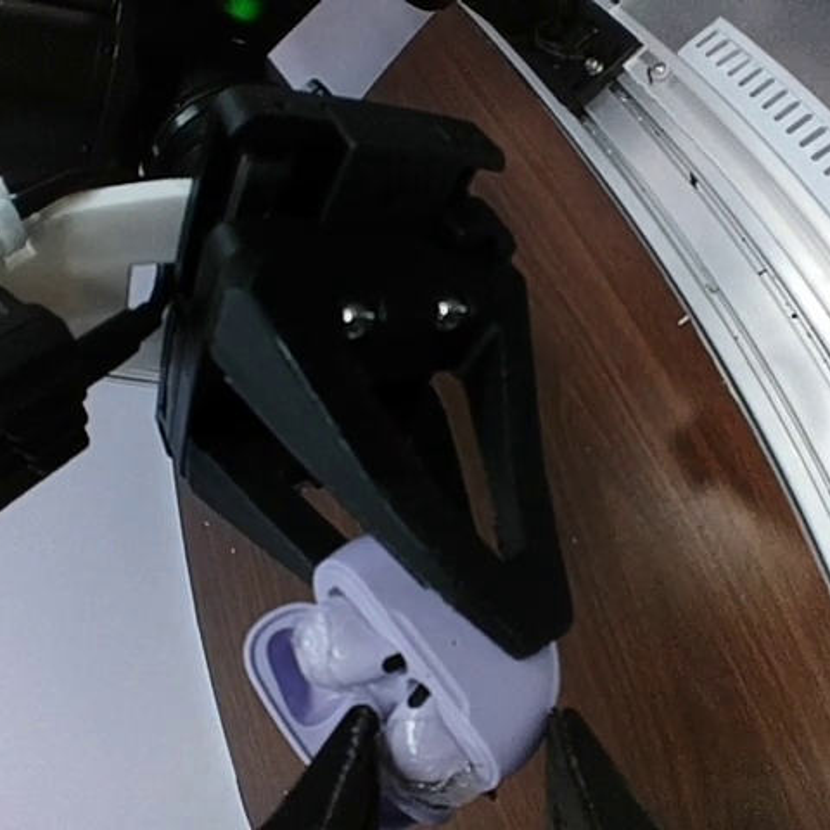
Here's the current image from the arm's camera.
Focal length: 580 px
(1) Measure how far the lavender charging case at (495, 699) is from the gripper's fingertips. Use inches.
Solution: 0.5 in
